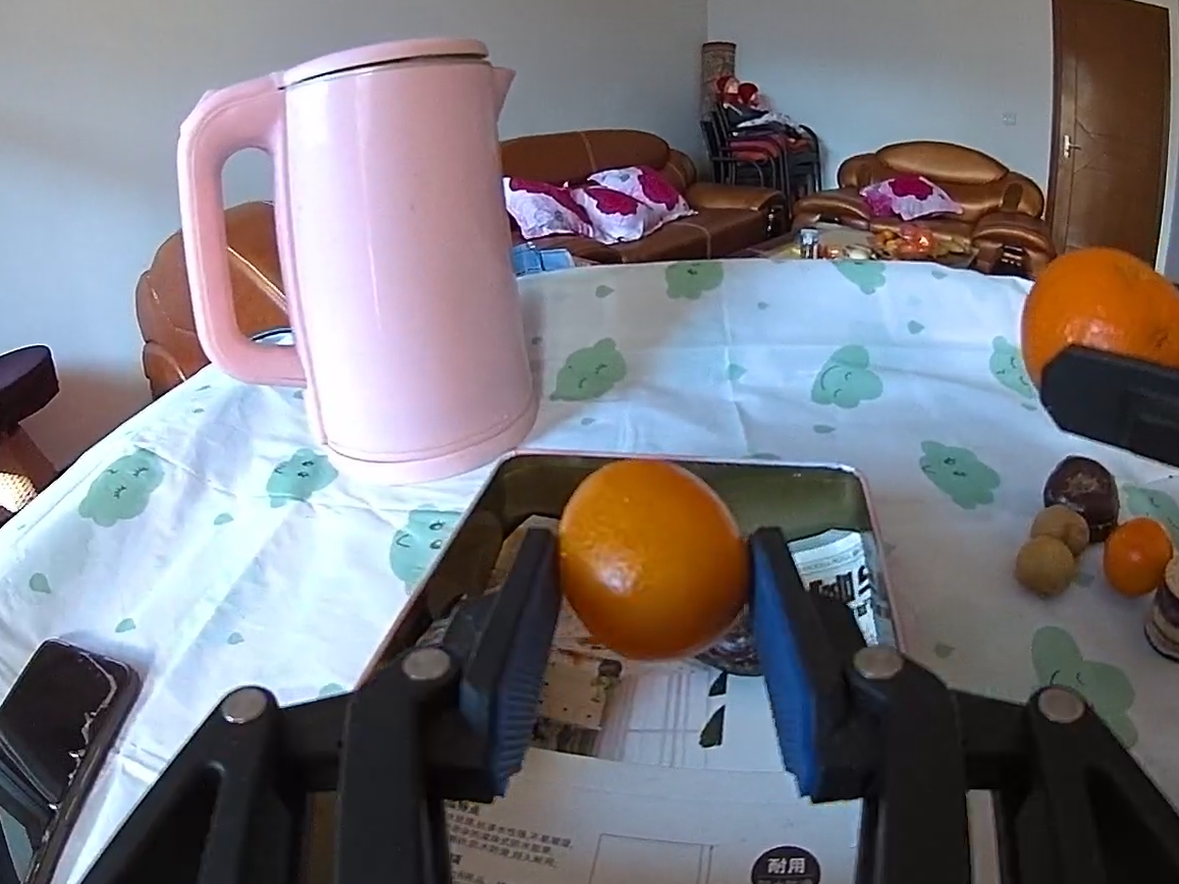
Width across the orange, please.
3.4 centimetres

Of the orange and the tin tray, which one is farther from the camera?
The tin tray

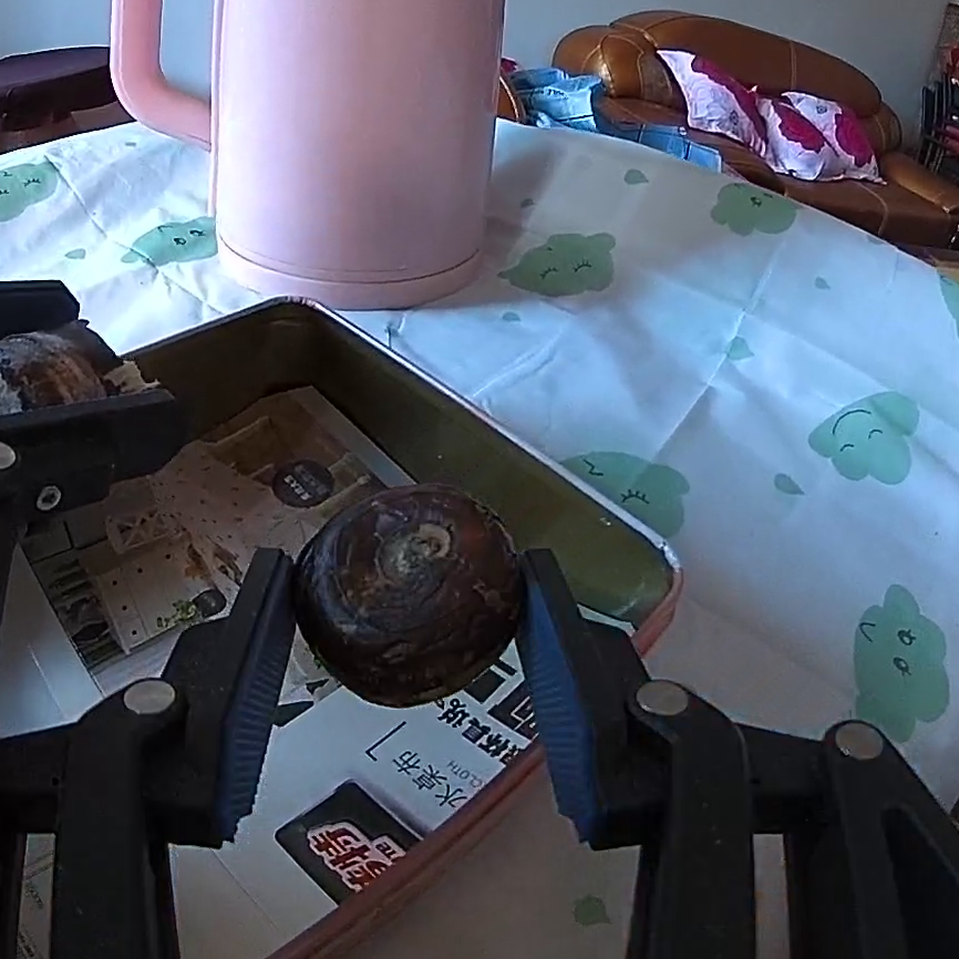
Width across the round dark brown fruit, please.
3.7 centimetres

